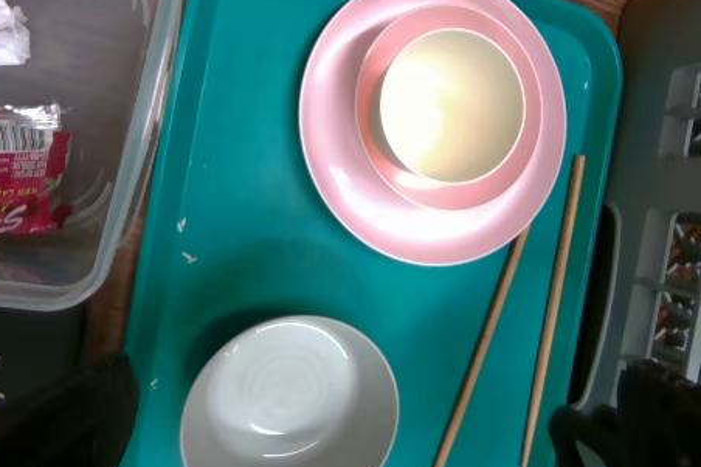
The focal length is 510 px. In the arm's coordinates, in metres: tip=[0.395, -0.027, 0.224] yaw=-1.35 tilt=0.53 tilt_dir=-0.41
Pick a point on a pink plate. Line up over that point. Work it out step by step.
Pink plate: pixel (425, 236)
Where the gripper would land: (259, 241)
Offset right in the image ≈ 0.107 m
Offset up in the image ≈ 0.001 m
Image right, in the arm's axes = (cos(yaw), sin(yaw)) = (cos(-1.35), sin(-1.35)) = (0.219, -0.976)
Image up, in the arm's axes = (-sin(yaw), cos(yaw)) = (0.976, 0.219)
Move = offset right * image right + offset up * image up = 0.107 * (0.219, -0.976) + 0.001 * (0.976, 0.219) = (0.024, -0.104) m
Goal = tip + move = (0.395, -0.027) + (0.024, -0.104) = (0.419, -0.131) m
Distance to move = sqrt(0.024^2 + (-0.104)^2) = 0.107 m
Lined up before moving (within 0.02 m)? 0.107 >= 0.02, so no
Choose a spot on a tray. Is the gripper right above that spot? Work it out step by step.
Tray: pixel (279, 262)
Where the gripper would land: (259, 241)
Offset right in the image ≈ 0.012 m
Offset up in the image ≈ -0.014 m
Image right, in the arm's axes = (cos(yaw), sin(yaw)) = (cos(-1.35), sin(-1.35)) = (0.219, -0.976)
Image up, in the arm's axes = (-sin(yaw), cos(yaw)) = (0.976, 0.219)
Move = offset right * image right + offset up * image up = 0.012 * (0.219, -0.976) + (-0.014) * (0.976, 0.219) = (-0.011, -0.015) m
Goal = tip + move = (0.395, -0.027) + (-0.011, -0.015) = (0.384, -0.042) m
Distance to move = sqrt((-0.011)^2 + (-0.015)^2) = 0.019 m
Lined up (within 0.02 m)? 0.019 < 0.02, so yes
